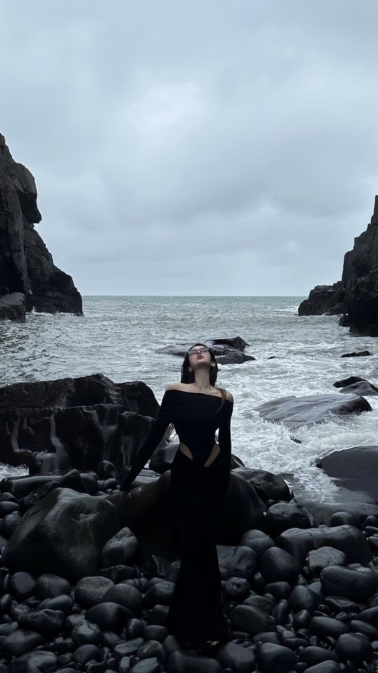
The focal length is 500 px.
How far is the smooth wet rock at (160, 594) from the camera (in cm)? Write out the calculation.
Endpoints: (144, 595), (172, 595)
Real span ≈ 21.4 cm
Span in the image = 172 - 144 = 28 px
Depth = focal length · real span / span in the image = 500 · 21.4 / 28 = 382.1 cm
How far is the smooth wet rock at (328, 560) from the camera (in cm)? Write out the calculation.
Endpoints: (304, 571), (344, 554)
Real span ≈ 37.1 cm
Span in the image = √((344 - 304)² + (571 - 554)²) = 43 px
Depth = focal length · real span / span in the image = 500 · 37.1 / 43 = 431.4 cm
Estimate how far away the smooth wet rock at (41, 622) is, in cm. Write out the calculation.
Endpoints: (20, 619), (64, 625)
Real span ≈ 31.2 cm
Span in the image = √((64 - 20)² + (625 - 619)²) = 44 px
Depth = focal length · real span / span in the image = 500 · 31.2 / 44 = 354.5 cm
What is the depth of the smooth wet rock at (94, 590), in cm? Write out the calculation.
Endpoints: (104, 577), (81, 606)
Real span ≈ 28.8 cm
Span in the image = √((104 - 81)² + (606 - 577)²) = 37 px
Depth = focal length · real span / span in the image = 500 · 28.8 / 37 = 389.2 cm
